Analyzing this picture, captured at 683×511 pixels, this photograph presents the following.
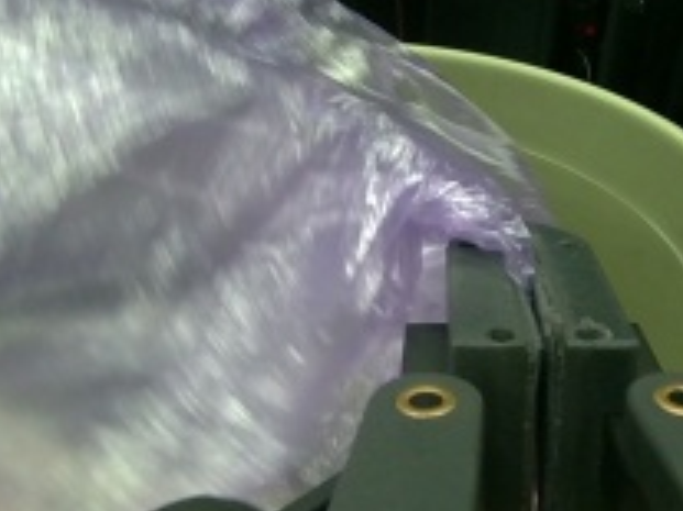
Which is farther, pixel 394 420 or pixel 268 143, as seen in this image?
pixel 268 143

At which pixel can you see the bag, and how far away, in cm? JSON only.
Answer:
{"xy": [1, 242], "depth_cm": 13.0}

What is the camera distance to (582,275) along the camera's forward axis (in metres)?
0.091

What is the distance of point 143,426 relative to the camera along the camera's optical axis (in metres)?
0.120

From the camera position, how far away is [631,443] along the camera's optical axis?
64 millimetres

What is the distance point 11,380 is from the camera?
12.3 cm

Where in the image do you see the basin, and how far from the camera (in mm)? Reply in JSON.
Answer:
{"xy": [674, 212], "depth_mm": 213}

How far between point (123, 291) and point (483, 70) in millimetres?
175

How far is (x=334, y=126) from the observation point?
146 mm

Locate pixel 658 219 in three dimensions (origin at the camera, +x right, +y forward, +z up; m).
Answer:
(0.103, 0.221, 0.012)

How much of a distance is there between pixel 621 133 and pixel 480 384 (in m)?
0.184

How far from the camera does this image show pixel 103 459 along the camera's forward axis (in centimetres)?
11.6

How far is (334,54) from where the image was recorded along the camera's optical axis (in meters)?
0.167

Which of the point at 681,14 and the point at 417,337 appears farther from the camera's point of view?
the point at 681,14

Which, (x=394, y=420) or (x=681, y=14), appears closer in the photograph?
(x=394, y=420)

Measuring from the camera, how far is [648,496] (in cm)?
6.1

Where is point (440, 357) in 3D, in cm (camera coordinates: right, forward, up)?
(1.2, 8.5, -1.2)

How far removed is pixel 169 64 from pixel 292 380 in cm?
7.8
